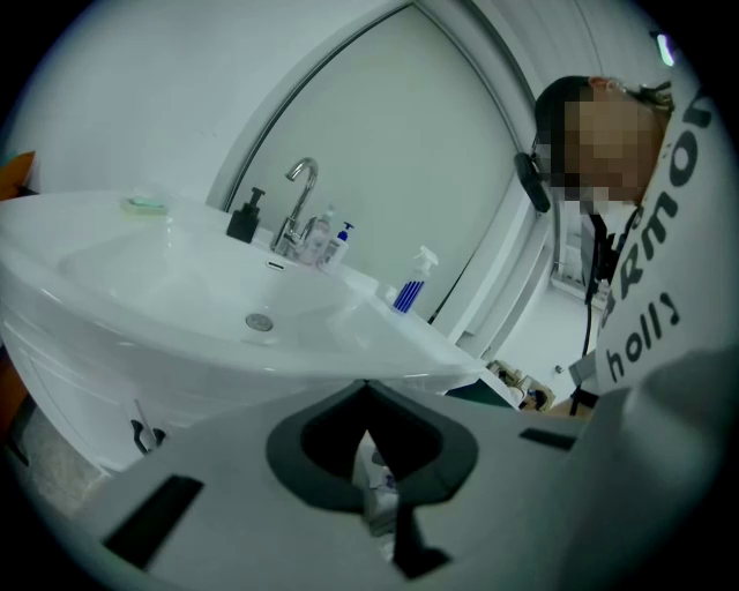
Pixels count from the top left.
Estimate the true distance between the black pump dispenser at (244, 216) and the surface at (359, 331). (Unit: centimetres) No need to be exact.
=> It comes to 44 cm.
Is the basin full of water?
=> No, the basin isn't full of water.
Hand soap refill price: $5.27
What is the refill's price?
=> The hand soap refill costs $5.27.
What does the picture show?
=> A fisheye view of a white washbasin with a chrome tap, several bottles and a mirror behind it, with a gripper in front and a person with a blurred face at the right.
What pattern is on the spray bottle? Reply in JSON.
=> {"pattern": "blue and white stripes"}
